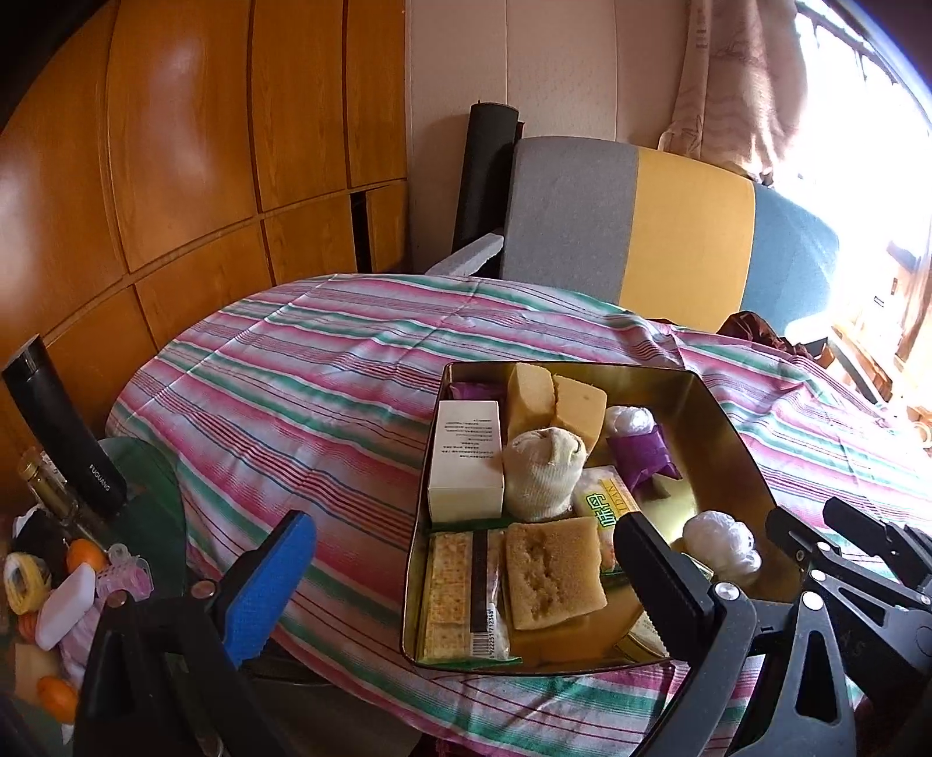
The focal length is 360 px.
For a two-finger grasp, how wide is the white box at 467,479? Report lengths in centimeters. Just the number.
4.9
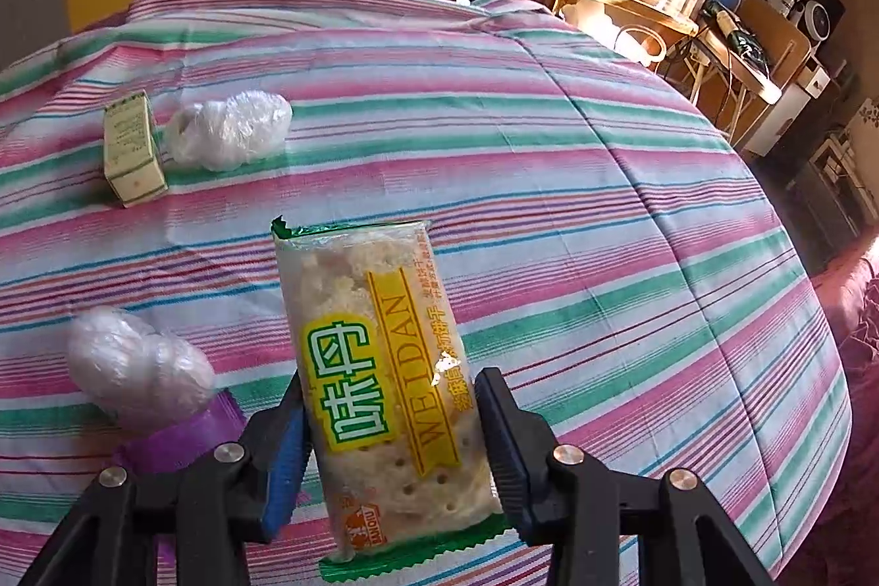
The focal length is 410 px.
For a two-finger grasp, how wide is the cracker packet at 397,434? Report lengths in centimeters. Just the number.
4.5
